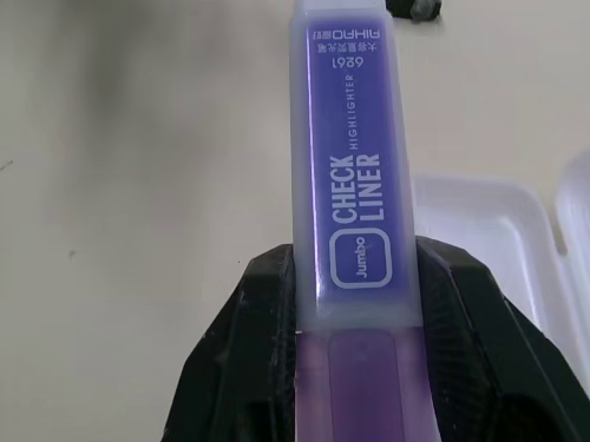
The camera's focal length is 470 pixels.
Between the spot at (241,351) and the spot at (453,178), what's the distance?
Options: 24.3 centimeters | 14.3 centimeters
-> 14.3 centimeters
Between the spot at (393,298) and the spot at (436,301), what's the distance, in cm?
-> 0.9 centimeters.
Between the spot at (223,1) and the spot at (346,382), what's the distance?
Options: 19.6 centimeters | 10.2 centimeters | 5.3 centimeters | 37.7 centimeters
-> 19.6 centimeters
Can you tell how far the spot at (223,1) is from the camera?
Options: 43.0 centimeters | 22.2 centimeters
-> 22.2 centimeters
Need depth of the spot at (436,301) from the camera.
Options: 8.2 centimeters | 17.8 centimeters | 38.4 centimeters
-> 8.2 centimeters
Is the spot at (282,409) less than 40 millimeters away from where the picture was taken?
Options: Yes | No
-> No
